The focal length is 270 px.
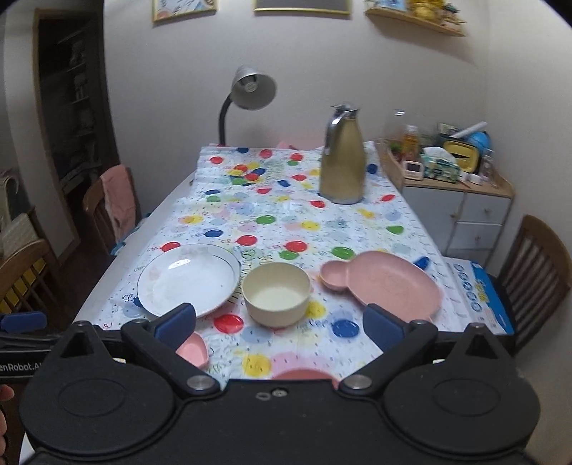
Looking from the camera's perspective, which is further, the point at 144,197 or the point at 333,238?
the point at 144,197

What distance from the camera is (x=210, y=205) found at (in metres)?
0.742

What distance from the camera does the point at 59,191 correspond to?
1598 millimetres

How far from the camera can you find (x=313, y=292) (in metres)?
0.474

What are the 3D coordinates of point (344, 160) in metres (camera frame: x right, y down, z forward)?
(0.173, -0.227, 0.685)

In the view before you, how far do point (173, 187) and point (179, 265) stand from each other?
2.705 feet

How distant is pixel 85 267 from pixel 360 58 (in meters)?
2.166

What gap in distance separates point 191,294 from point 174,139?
0.896m

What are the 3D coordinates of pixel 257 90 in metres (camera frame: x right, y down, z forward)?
(-0.071, -0.468, 0.716)

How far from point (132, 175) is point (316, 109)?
934 mm

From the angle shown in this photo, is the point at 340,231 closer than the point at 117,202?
Yes

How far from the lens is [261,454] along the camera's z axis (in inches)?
1.43

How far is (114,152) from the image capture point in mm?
2227

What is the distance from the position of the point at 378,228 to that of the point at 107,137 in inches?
106.78

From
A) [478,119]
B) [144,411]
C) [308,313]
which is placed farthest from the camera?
[478,119]

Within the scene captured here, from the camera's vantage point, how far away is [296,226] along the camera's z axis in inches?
25.56

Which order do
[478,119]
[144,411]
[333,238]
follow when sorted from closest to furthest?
[144,411], [333,238], [478,119]

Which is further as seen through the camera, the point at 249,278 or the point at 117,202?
the point at 117,202

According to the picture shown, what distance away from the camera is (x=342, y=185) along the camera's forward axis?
72.2 cm

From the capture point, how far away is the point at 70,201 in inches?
95.53

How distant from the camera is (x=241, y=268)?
0.536m

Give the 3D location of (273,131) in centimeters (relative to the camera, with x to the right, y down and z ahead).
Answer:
(-2.9, -47.7, 106.5)

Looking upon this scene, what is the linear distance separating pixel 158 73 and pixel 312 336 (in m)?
1.185
